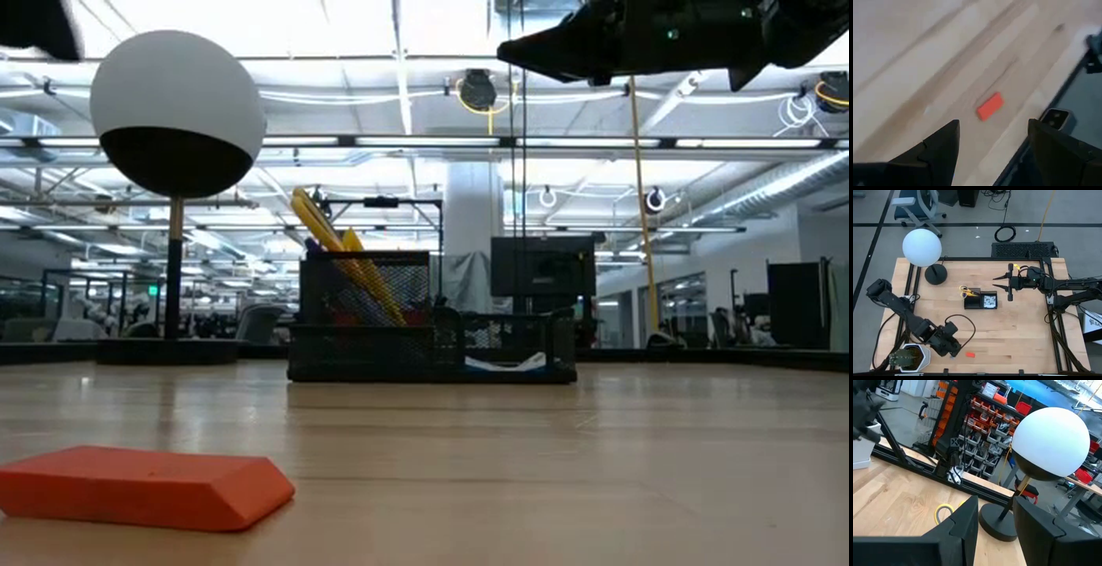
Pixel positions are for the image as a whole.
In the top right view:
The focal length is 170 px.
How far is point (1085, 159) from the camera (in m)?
0.058
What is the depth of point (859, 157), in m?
0.185
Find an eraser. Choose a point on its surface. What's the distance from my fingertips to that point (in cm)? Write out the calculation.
Where the fingertips would meet: at (992, 125), depth ≈ 11.0 cm
Eraser: at (990, 106), depth ≈ 25.4 cm
Ahead = object depth - fingertip depth = 25.4 - 11.0 = 14.4 cm
Right of the fingertips ≈ 1.0 cm
Down from the fingertips ≈ -0.3 cm
Straight-line distance = sqrt(ahead^2 + right^2 + down^2) = sqrt(14.4^2 + 1.0^2 + (-0.3)^2) = 14.4 cm
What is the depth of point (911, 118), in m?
0.209
